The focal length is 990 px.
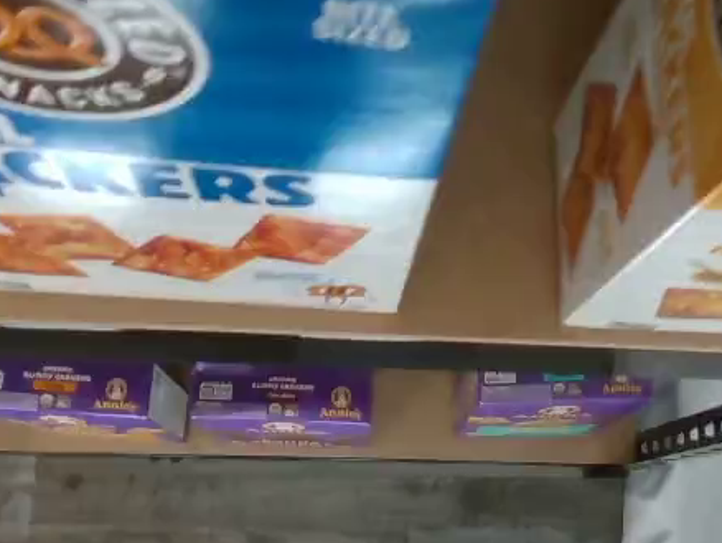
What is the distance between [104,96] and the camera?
6.93 inches

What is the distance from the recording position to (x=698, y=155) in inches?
7.91

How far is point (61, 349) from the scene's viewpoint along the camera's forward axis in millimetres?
368

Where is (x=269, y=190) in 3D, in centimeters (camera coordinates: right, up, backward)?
(-1.9, 1.7, -21.3)

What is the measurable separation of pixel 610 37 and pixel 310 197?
10.9cm

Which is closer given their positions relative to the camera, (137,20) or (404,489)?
(137,20)

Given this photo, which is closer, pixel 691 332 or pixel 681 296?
pixel 681 296

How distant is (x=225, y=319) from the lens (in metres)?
0.33

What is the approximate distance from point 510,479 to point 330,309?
2.455 feet

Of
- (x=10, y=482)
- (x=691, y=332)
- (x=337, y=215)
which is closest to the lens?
(x=337, y=215)

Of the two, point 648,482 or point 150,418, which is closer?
point 150,418

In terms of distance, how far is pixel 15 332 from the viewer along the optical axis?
35.7 cm

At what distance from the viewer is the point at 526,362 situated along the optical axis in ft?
1.20

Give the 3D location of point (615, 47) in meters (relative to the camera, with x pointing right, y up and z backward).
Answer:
(0.069, 0.061, -0.267)

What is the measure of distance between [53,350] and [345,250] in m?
0.16

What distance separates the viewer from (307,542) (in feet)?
3.31

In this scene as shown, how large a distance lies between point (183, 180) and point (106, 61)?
0.05m

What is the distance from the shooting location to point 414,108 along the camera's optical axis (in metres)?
0.17

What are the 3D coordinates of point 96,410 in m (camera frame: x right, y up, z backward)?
(-0.200, -0.105, -0.768)

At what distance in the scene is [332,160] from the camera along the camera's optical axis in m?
0.19

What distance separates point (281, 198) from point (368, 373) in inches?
22.35

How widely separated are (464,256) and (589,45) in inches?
3.61

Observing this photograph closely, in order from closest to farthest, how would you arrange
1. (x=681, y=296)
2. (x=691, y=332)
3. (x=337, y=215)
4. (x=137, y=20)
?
(x=137, y=20) < (x=337, y=215) < (x=681, y=296) < (x=691, y=332)
